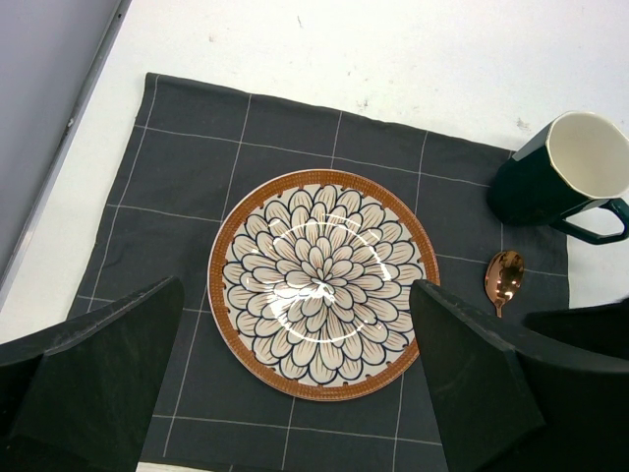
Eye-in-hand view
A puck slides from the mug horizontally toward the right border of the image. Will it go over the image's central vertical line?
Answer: no
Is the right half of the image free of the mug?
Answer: no
